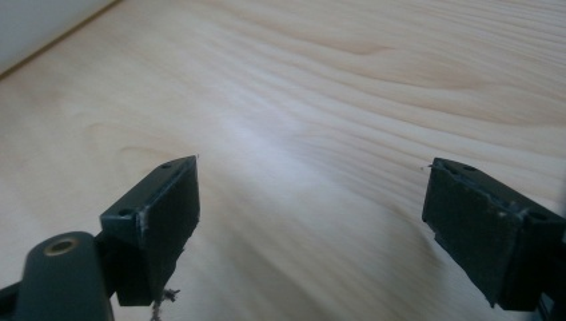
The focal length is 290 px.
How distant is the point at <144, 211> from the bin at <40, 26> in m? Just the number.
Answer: 0.208
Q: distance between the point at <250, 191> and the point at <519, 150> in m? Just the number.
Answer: 0.114
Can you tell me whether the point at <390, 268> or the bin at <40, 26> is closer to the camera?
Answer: point at <390, 268>
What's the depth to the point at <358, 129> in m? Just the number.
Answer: 0.135
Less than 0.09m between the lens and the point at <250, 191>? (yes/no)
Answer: No
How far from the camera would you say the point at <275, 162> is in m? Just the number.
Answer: 0.131
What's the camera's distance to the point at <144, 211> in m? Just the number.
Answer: 0.064
